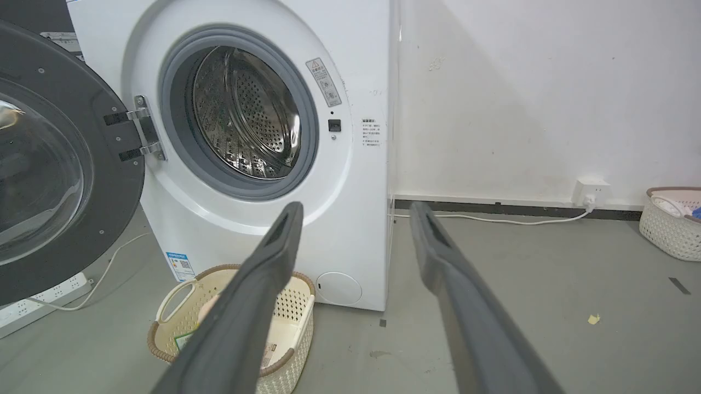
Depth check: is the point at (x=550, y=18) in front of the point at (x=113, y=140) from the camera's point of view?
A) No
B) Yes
A
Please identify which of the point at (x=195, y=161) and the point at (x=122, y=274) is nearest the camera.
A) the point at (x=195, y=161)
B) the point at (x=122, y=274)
A
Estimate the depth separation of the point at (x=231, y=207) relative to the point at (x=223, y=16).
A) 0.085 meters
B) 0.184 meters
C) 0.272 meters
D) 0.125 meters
B
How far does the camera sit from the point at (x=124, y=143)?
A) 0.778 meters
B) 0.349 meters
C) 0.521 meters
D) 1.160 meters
C
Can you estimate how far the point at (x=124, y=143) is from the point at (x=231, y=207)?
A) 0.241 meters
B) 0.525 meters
A
